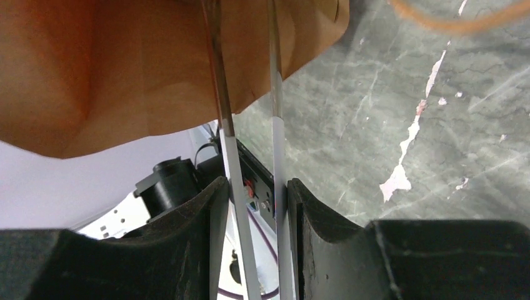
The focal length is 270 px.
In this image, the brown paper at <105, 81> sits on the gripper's left.
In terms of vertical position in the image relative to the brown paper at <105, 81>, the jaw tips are further down.
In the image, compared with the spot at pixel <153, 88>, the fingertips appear lower.
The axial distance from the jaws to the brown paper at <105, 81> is 7.8 cm.
